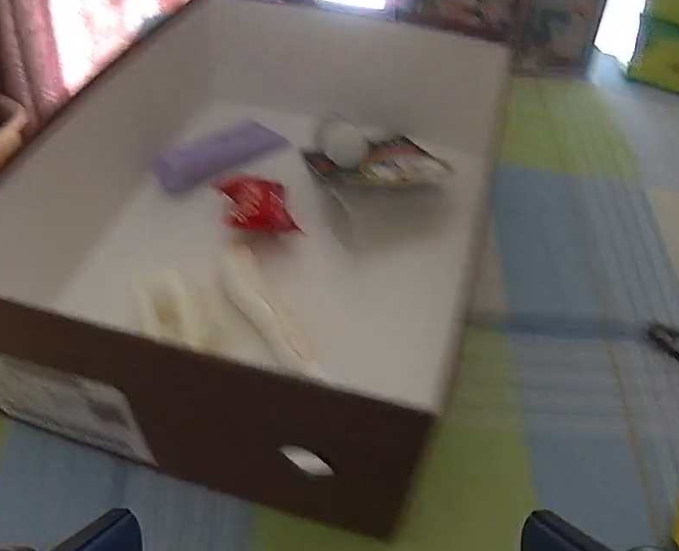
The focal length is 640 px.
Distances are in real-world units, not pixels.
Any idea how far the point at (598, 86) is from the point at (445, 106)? 258 mm
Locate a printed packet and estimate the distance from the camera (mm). (389, 165), 459 mm
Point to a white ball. (346, 139)
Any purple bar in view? yes
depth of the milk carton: not found
